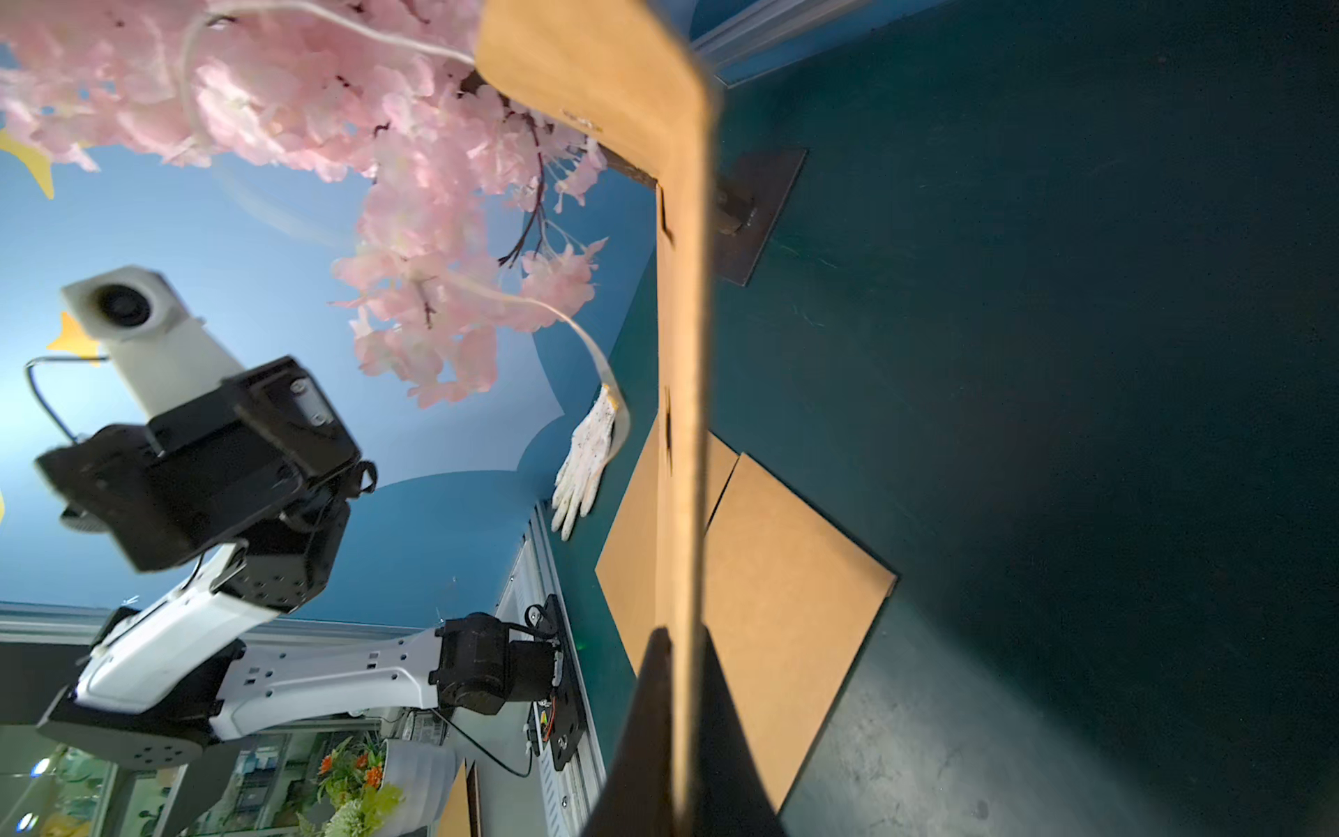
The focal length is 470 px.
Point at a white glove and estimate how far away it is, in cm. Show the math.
Pixel: (583, 466)
Endpoints: (561, 529), (607, 390)
Size in the image = √((607 - 561)² + (529 - 390)²) = 146 px
True size ≈ 22.4 cm
Distance = focal length · true size / size in the image = 470 · 22.4 / 146 = 72.1 cm
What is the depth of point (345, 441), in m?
0.28
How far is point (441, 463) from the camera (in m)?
0.80
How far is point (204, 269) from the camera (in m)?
0.60
